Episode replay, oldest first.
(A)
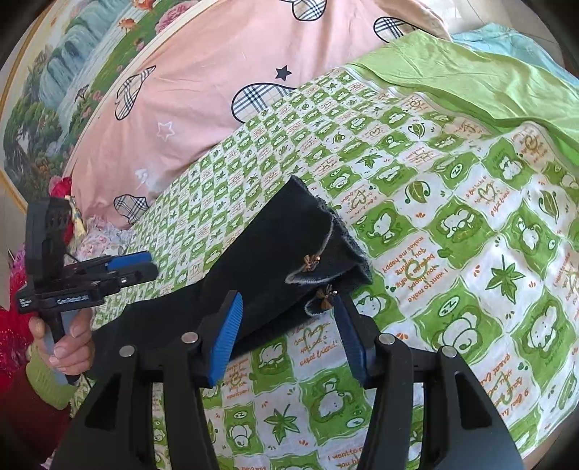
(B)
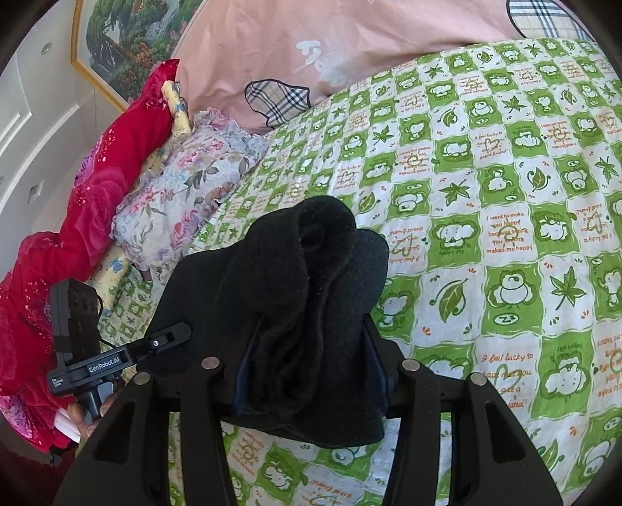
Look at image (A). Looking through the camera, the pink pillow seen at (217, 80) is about 460 mm away.
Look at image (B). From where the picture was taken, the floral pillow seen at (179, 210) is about 471 mm away.
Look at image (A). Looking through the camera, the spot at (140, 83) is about 426 mm away.
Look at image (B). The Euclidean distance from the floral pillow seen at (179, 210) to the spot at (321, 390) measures 506 mm.
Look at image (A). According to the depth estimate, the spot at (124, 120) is 461 mm from the camera.
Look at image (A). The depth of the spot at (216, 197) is 447 mm.
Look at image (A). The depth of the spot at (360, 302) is 133 mm.
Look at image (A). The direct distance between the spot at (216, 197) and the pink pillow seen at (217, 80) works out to 338 mm.
